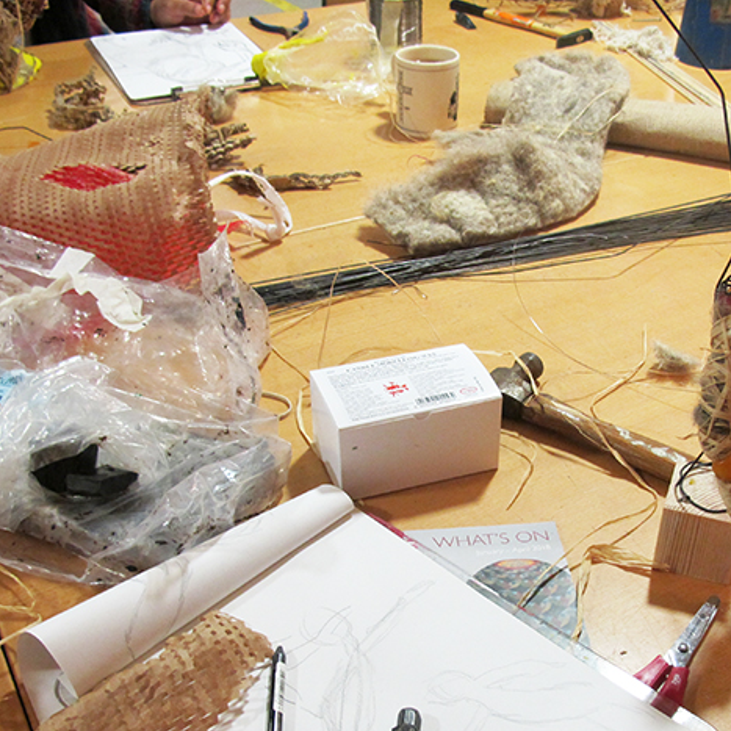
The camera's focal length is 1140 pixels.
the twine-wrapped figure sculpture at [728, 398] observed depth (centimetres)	78
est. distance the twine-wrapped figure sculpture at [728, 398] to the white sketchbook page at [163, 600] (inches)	16
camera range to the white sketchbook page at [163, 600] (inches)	31
